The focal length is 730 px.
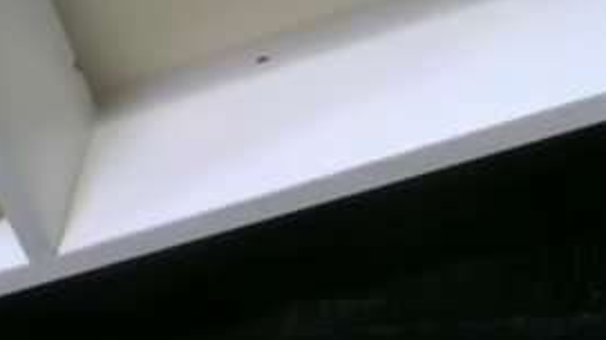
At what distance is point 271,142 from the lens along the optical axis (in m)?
0.347

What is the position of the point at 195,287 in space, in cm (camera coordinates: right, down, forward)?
(-6.2, 6.7, 41.0)

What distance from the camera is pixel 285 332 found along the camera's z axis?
0.363 metres

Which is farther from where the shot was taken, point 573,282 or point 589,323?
point 573,282

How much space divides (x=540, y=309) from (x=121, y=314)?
0.216 m

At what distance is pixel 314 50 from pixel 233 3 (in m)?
0.068

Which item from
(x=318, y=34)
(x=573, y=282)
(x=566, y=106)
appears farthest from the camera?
(x=318, y=34)

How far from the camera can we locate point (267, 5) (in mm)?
475

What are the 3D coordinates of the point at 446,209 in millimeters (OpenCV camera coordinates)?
(74, 21, 412)

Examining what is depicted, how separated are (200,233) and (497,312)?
0.449 ft

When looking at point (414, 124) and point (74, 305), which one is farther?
point (74, 305)

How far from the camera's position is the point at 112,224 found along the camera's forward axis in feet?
1.031

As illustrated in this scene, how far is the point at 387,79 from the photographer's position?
0.375m

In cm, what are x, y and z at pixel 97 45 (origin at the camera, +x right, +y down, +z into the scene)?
(-13.4, -8.1, 46.5)

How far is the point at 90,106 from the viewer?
44.3cm

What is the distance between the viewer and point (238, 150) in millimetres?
349

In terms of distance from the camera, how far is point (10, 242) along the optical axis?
319 mm

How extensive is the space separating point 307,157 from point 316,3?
0.187m

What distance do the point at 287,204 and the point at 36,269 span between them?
4.43 inches

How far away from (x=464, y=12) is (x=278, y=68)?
10.5 centimetres

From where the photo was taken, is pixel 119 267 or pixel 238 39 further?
pixel 238 39

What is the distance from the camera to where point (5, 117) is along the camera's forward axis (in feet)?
0.966

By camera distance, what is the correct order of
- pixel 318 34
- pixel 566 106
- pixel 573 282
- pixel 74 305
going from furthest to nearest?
pixel 318 34, pixel 74 305, pixel 573 282, pixel 566 106
